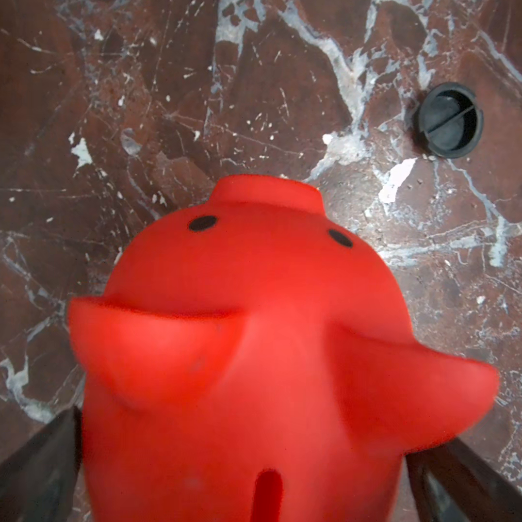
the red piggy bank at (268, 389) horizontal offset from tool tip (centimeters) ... 0.5 to the right
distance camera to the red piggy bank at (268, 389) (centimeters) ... 6.1
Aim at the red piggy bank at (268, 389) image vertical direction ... up
